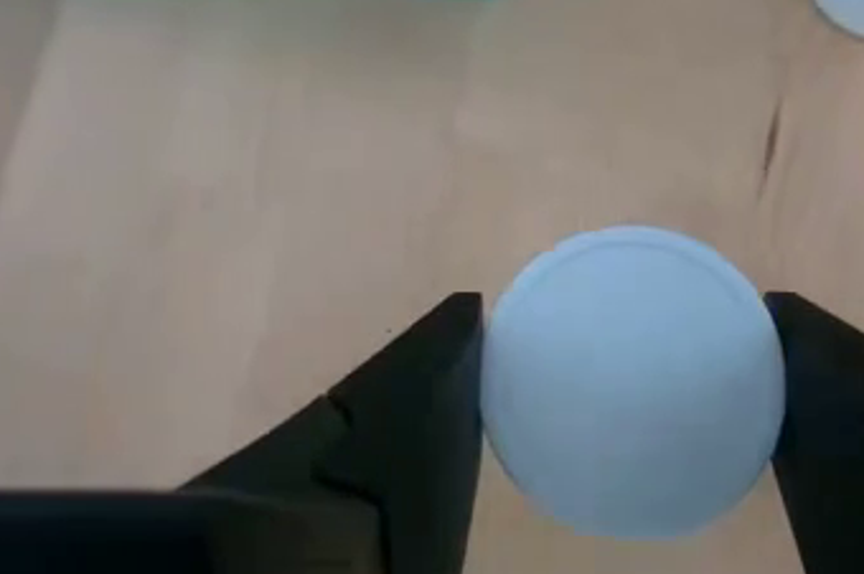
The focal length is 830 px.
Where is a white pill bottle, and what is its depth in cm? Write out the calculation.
Pixel: (634, 382)
Edges: (632, 227), (632, 539)
Apparent size = 539 − 227 = 312 px
Physical size ≈ 3.5 cm
Depth = focal length × physical size / apparent size = 830 × 3.5 / 312 = 9.3 cm
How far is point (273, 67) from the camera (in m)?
0.267
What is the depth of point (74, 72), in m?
0.269
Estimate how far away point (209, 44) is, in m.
0.270
